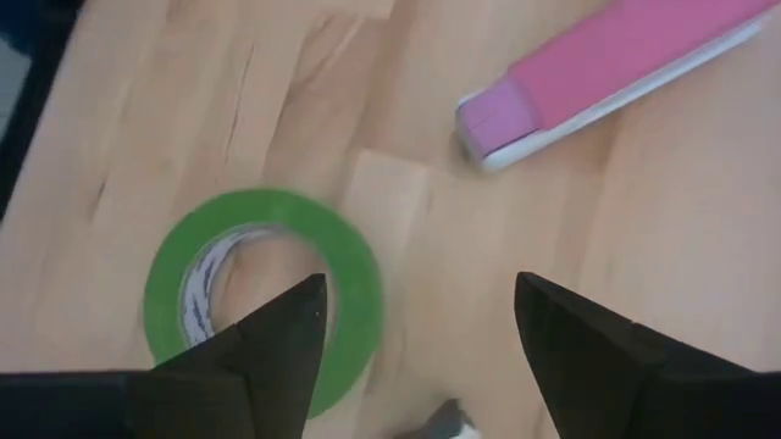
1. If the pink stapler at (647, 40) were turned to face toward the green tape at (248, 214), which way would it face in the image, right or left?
Left
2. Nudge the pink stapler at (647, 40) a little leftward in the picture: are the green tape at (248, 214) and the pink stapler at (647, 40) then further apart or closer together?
Closer together
